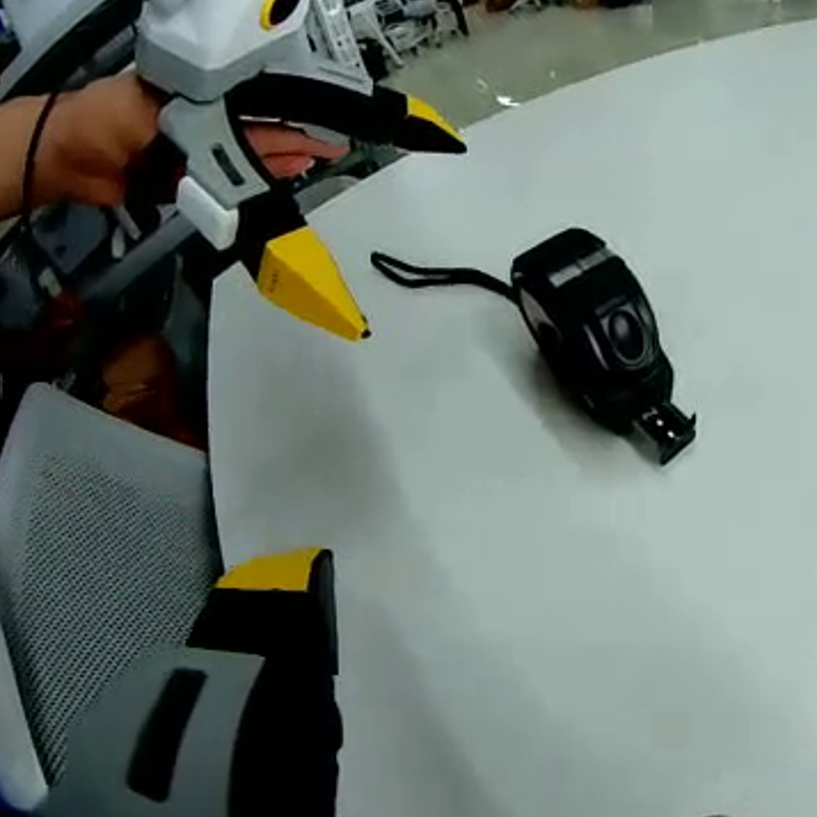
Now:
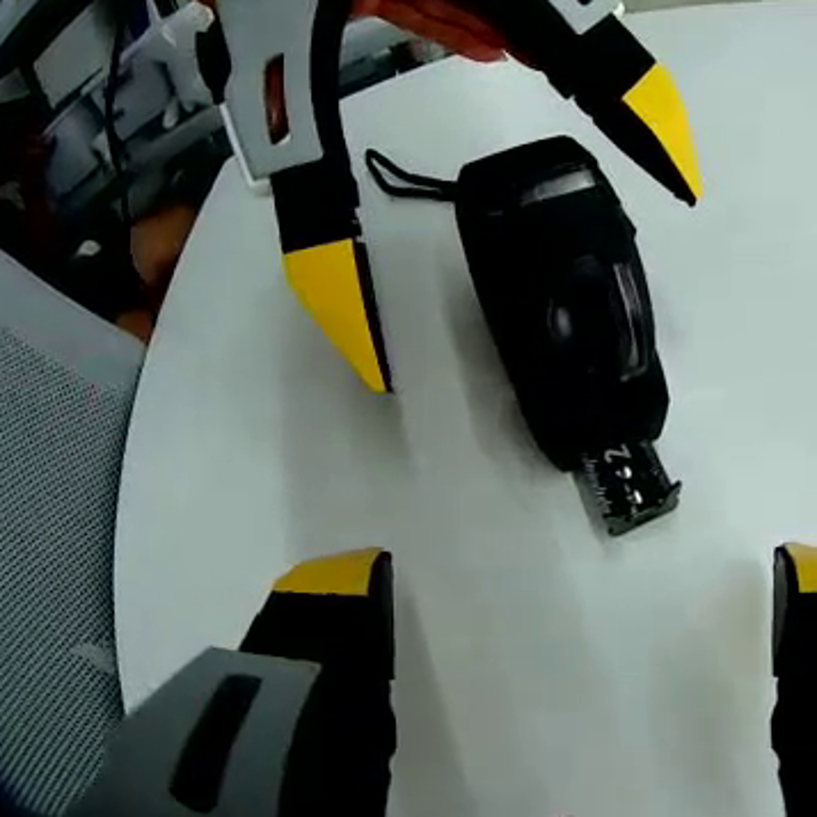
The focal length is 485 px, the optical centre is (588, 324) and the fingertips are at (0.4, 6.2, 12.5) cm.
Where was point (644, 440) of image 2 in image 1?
[664, 401]
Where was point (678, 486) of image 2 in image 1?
[694, 417]
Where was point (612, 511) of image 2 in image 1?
[660, 446]
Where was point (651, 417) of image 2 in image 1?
[665, 386]
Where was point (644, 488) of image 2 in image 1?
[673, 428]
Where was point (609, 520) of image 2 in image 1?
[660, 452]
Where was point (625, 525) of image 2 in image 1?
[670, 452]
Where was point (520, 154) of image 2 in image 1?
[551, 244]
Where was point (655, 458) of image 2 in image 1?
[675, 409]
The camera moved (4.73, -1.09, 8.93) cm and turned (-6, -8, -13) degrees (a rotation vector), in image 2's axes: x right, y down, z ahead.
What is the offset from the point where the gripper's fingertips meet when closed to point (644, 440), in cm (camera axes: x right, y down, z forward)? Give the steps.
Same point in image 1: (664, 401)
Lens distortion: small
Corrected for the turn = (664, 401) rotated by (6, 8, 13) degrees = (719, 375)
Shift in x = 719 - 644 = 75 px
Pixels from centre = 719 - 588 = 131 px
Depth = (focal length * move right - pixels from centre * move ahead) / shift = (485 * 4.73 - 131 * 8.93) / 75 = (2294.05 - 1169.83) / 75 = 1124.22 / 75 = 15.0 cm
Right of the camera = (x - centre x) * depth / focal length = (644 - 588) * 15.0 / 485 = 1.7 cm
Down from the camera = (y - centre y) * depth / focal length = (440 - 324) * 15.0 / 485 = 3.6 cm
From the fingertips = (right, down, depth) - fingertips = (1.7, 3.6, 15.0) - (0.4, 6.2, 12.5) = (1.3, -2.6, 2.5) cm
Between the fingers? no
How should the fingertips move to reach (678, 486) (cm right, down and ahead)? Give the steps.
Same point in image 1: (694, 417)
Lens distortion: small
Corrected for the turn = (694, 417) rotated by (6, 8, 13) degrees = (746, 398)
Shift in y = 398 - 486 = -88 px
Pixels from centre = 398 - 324 = 74 px
Depth = (focal length * move down - pixels from centre * move ahead) / shift = (485 * (-1.09) - 74 * 8.93) / (-88) = (-528.65 - 660.82) / (-88) = -1189.47 / (-88) = 13.5 cm
Right of the camera ≈ 2.6 cm
Down from the camera ≈ 4.7 cm
From the fingertips = (right, down, depth) - fingertips = (2.6, 4.7, 13.5) - (0.4, 6.2, 12.5) = (2.2, -1.5, 1.0) cm
Between the fingers? maybe
